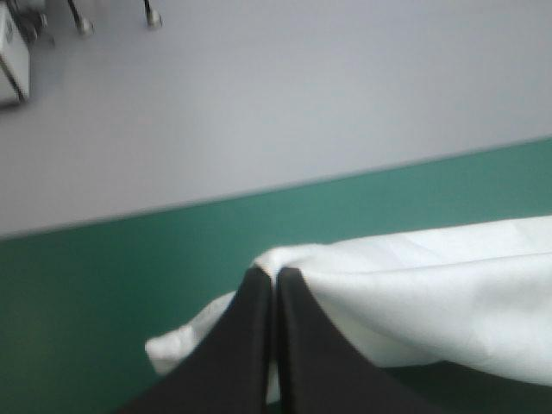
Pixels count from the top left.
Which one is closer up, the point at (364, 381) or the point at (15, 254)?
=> The point at (364, 381)
